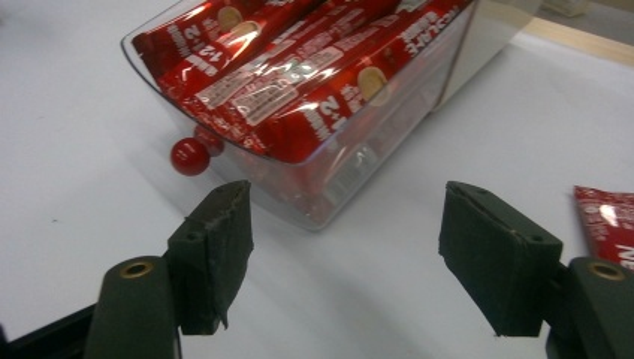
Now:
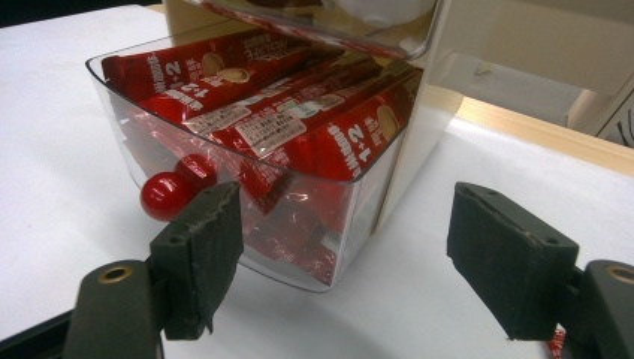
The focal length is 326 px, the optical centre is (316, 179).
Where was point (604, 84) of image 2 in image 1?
out of view
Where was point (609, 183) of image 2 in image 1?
out of view
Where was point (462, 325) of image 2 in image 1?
[507, 184]
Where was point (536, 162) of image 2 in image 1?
[605, 74]
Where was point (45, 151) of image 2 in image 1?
hidden
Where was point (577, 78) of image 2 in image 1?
out of view
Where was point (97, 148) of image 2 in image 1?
hidden
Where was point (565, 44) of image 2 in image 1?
out of view
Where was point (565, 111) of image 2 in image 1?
out of view
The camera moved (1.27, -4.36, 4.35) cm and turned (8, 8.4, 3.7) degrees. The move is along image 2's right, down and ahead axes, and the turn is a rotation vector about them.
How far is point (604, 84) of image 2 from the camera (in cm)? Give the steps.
Match in image 1: out of view, so can't triangulate
Depth ≈ 117.9 cm
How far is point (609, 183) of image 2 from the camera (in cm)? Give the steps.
Match in image 1: out of view, so can't triangulate
Depth ≈ 23.4 cm
